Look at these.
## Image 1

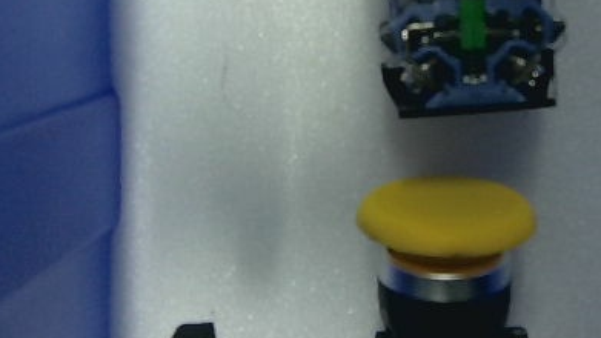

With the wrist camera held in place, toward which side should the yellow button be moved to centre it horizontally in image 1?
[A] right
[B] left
B
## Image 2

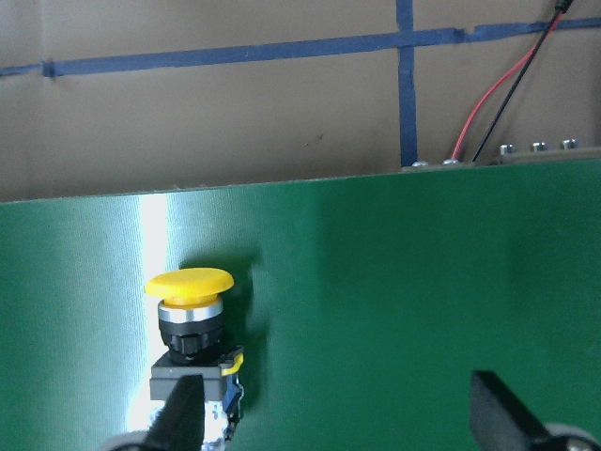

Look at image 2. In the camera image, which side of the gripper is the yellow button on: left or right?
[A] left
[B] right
A
